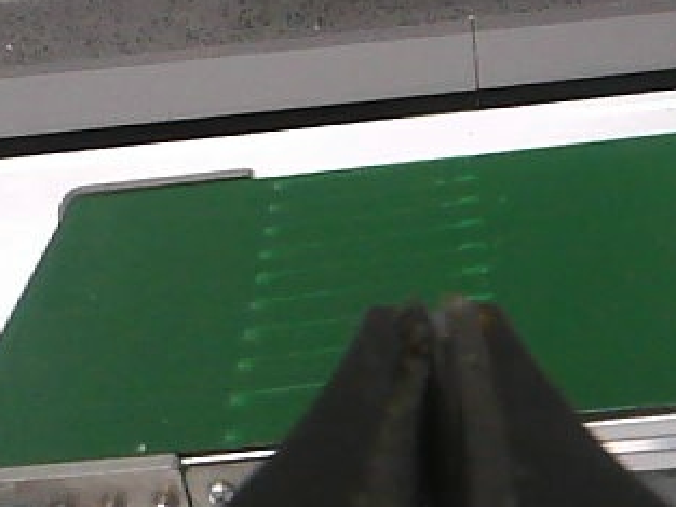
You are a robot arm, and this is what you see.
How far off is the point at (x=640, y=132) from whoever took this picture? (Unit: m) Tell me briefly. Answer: The camera sees the point at (x=640, y=132) at a depth of 0.545 metres.
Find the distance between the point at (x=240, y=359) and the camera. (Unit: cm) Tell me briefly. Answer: The distance from the camera to the point at (x=240, y=359) is 34.2 centimetres.
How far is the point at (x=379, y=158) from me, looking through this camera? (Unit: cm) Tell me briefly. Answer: In this image, the depth of the point at (x=379, y=158) is roughly 56.4 centimetres.
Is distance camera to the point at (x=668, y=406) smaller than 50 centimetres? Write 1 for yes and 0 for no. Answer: 1
